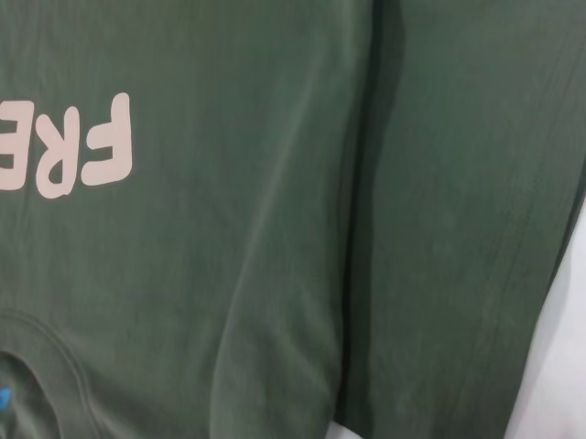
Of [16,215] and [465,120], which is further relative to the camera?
[16,215]

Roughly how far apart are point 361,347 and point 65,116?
217 millimetres

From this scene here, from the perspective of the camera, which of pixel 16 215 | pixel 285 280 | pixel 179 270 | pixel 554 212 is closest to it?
pixel 554 212

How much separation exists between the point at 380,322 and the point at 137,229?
0.448 ft

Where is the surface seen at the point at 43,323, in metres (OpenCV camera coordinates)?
(-0.140, 0.056, 0.308)

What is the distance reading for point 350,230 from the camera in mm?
233

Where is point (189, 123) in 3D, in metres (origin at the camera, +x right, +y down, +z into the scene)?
(-0.054, -0.049, 0.279)

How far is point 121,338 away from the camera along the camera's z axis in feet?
0.927

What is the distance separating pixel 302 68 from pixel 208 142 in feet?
0.194

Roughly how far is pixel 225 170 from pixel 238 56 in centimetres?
5.6

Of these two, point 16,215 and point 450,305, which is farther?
point 16,215

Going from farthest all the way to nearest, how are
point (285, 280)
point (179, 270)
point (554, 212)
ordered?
point (179, 270)
point (285, 280)
point (554, 212)

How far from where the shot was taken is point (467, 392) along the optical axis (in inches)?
8.14

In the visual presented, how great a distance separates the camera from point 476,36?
220mm

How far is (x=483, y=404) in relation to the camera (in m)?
0.204

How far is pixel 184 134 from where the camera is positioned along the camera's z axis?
0.280 metres

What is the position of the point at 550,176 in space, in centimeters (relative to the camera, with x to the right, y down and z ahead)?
(9.1, -1.7, 20.3)

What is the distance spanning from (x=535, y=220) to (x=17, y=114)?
11.74 inches

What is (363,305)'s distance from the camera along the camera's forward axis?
227 mm

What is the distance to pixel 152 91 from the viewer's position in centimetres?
29.3

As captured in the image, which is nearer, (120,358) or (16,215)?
(120,358)

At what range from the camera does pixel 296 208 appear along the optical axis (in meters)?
0.241

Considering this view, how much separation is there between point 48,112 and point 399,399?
0.254m
